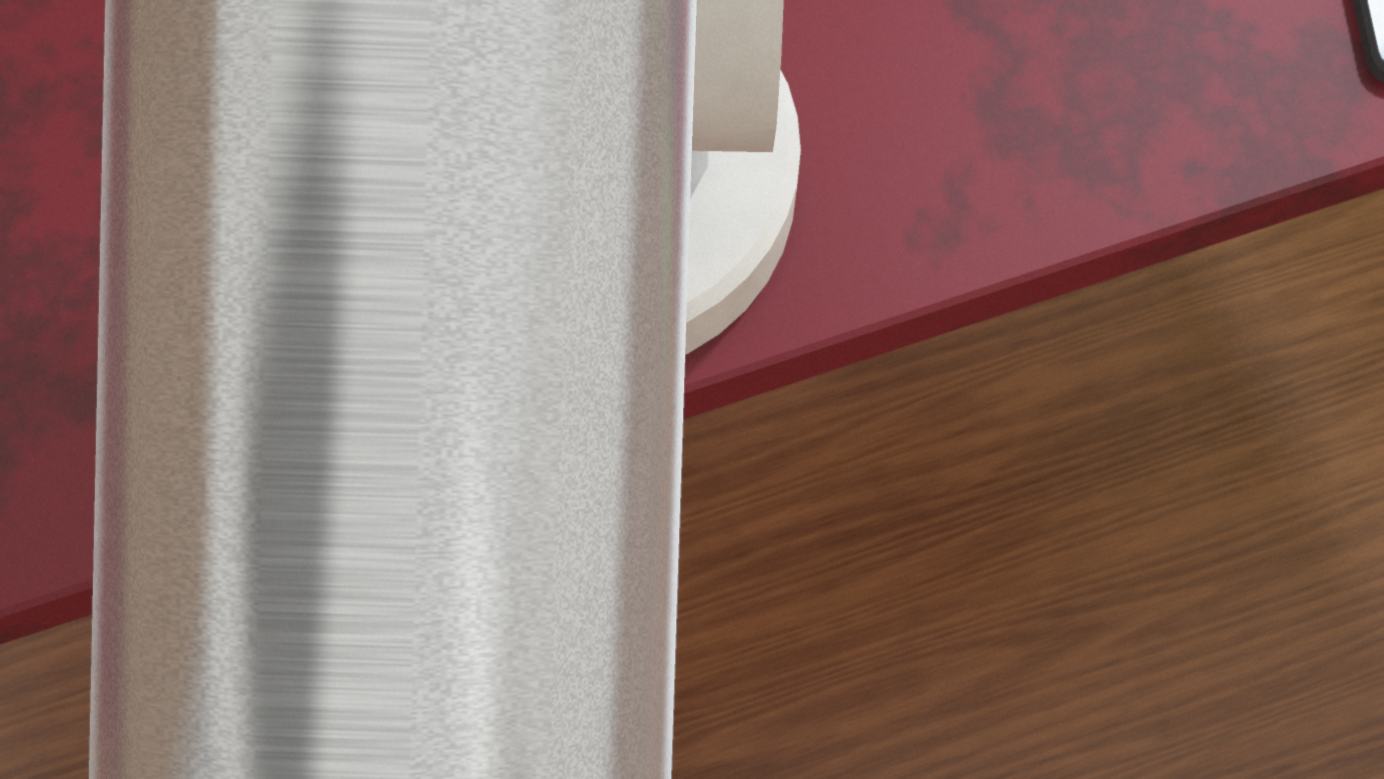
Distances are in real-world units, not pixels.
pixel (172, 241) to pixel (852, 450) dist: 121 cm.
3D distance between pixel (654, 477) and pixel (717, 192): 30 cm.
sensor-to-pixel (654, 477) distance: 22 cm.
estimated depth of pixel (852, 450): 139 cm.
pixel (717, 192) distance to camera: 51 cm.
sensor-to-pixel (742, 135) distance: 41 cm.
pixel (172, 241) camera range: 20 cm.
